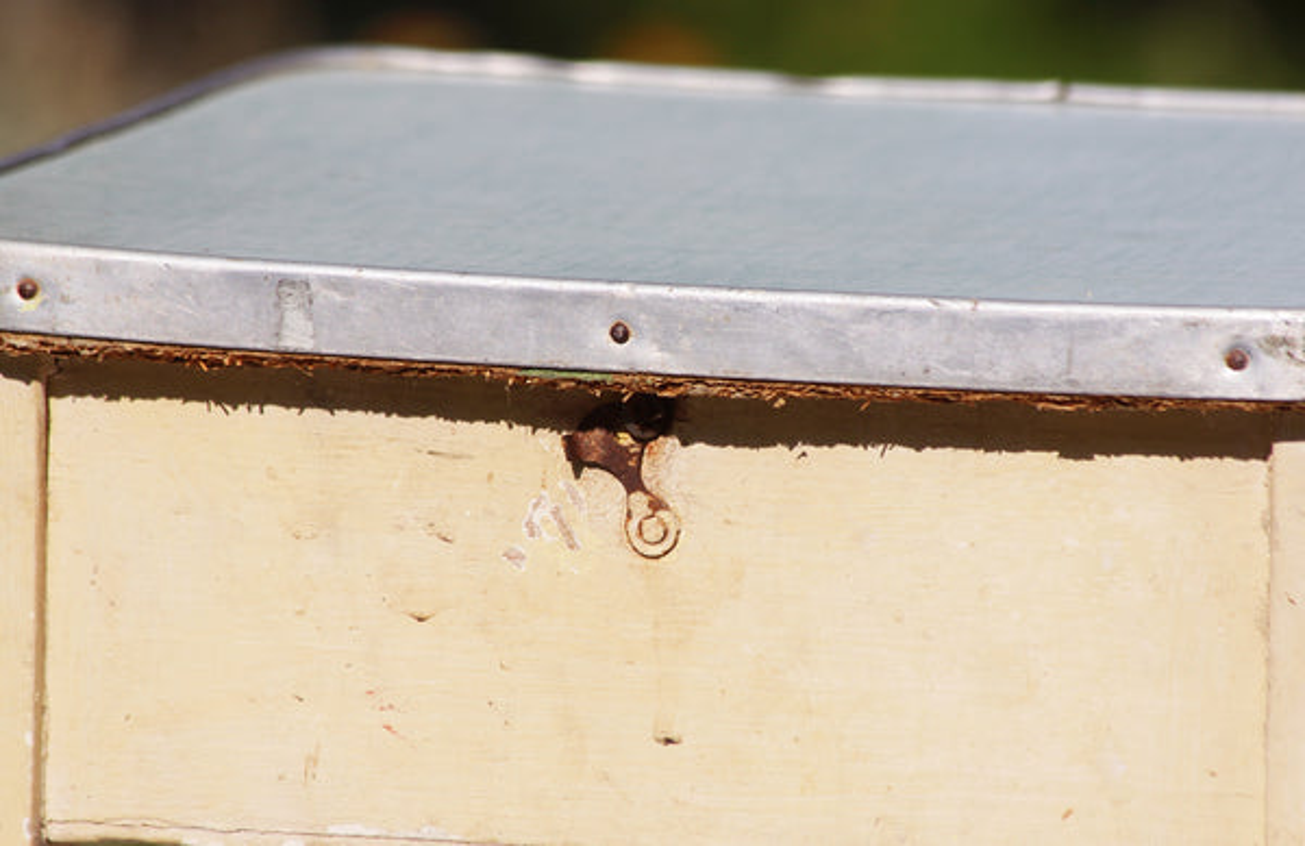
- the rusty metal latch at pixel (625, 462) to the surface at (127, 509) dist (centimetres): 16.7
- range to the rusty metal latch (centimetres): 90.6
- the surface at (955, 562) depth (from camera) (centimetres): 89.7
